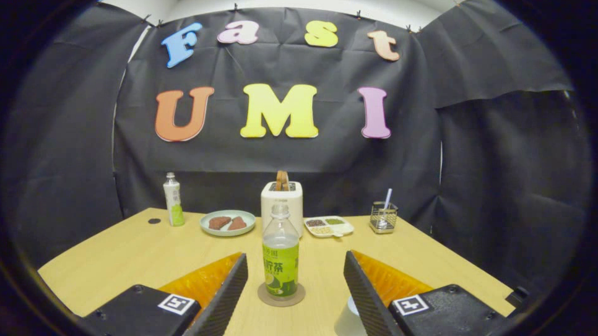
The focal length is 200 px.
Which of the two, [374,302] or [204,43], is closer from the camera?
[374,302]

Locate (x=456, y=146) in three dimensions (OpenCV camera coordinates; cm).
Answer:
(85.0, -14.7, 81.9)

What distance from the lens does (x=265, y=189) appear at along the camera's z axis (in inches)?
23.84

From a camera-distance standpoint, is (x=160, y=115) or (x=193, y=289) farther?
(x=160, y=115)

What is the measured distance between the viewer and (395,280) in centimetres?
8.8

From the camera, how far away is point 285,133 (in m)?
0.867

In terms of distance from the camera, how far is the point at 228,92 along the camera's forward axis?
818 millimetres

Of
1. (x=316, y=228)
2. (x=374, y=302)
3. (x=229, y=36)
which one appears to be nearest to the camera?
(x=374, y=302)

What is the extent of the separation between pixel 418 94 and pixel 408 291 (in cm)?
122.1

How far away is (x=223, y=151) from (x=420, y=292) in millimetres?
863

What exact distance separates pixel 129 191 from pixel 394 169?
1.356 meters

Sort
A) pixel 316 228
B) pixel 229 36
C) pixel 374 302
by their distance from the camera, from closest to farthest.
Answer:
pixel 374 302 < pixel 316 228 < pixel 229 36

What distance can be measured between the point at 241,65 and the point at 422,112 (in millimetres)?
1008

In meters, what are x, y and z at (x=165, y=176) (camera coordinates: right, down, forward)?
(-0.609, 0.034, 0.762)

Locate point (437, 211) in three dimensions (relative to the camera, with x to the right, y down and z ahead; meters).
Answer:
(0.816, 0.286, 0.938)

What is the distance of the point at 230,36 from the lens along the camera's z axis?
777 mm

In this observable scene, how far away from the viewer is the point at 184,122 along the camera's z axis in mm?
780

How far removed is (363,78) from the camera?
0.907m

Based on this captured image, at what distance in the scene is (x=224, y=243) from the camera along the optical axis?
0.511 m

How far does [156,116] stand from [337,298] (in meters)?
1.044

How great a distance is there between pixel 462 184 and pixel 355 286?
1.060 m

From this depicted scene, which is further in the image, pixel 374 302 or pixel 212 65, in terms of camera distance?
pixel 212 65

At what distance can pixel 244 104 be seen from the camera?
83.6 centimetres
